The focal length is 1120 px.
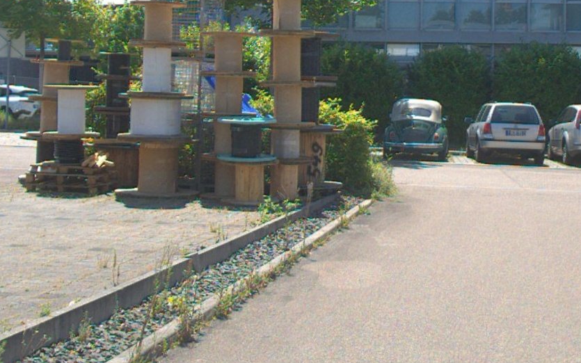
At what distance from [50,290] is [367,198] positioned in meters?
9.41

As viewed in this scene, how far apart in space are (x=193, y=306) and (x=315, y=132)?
8.95 m

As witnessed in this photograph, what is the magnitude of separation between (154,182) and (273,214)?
116 inches

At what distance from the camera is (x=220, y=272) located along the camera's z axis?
9.82 metres

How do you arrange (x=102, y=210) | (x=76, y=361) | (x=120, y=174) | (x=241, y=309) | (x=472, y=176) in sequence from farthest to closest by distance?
(x=472, y=176) → (x=120, y=174) → (x=102, y=210) → (x=241, y=309) → (x=76, y=361)

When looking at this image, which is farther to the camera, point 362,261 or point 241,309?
point 362,261

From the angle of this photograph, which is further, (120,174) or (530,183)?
(530,183)

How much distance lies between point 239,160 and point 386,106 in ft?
63.3

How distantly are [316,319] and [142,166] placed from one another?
8.17 meters

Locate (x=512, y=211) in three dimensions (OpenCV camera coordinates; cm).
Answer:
(315, 42, 1587)

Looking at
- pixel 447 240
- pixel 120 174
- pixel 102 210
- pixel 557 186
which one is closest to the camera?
pixel 447 240

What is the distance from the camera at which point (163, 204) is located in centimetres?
1505

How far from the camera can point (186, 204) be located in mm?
15071

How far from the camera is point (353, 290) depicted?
9.49 meters

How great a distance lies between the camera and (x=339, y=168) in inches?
704

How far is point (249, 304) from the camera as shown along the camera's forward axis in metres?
8.81

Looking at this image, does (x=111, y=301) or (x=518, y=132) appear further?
(x=518, y=132)

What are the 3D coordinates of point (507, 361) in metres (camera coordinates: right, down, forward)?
(1.32, 1.04, 6.83)

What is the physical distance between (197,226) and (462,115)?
22.5 m

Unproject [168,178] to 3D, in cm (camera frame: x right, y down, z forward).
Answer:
(-170, -5, 1599)

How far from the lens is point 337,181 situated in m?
17.8

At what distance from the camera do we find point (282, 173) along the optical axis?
15829 millimetres

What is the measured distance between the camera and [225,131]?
15.8 metres
